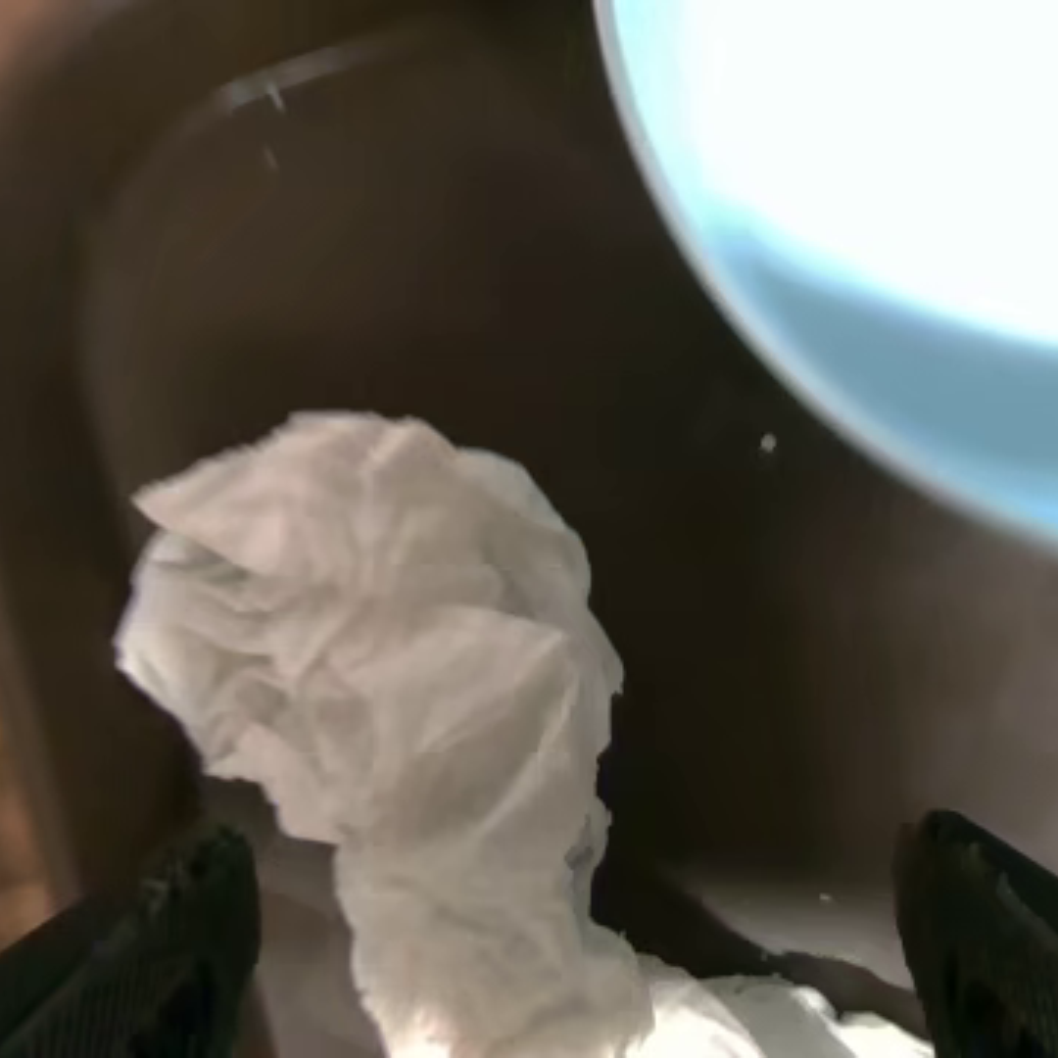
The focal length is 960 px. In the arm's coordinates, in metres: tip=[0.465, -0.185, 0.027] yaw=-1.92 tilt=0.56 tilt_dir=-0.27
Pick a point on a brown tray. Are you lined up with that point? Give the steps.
Brown tray: at (239, 251)
Spot straight below the gripper: (560, 862)
Gap right in the picture ≈ -0.047 m
Gap up in the picture ≈ 0.076 m
Picture right, in the arm's axes = (cos(yaw), sin(yaw)) = (cos(-1.92), sin(-1.92)) = (-0.342, -0.940)
Picture up, in the arm's axes = (-sin(yaw), cos(yaw)) = (0.940, -0.342)
Move = gap right · picture right + gap up · picture up = -0.047 · (-0.342, -0.940) + 0.076 · (0.940, -0.342) = (0.088, 0.018) m
New position = tip + move = (0.465, -0.185) + (0.088, 0.018) = (0.553, -0.167) m
Distance to move = √(0.088² + 0.018²) = 0.090 m
Lined up (within 0.02 m)? 0.090 ≥ 0.02, so no
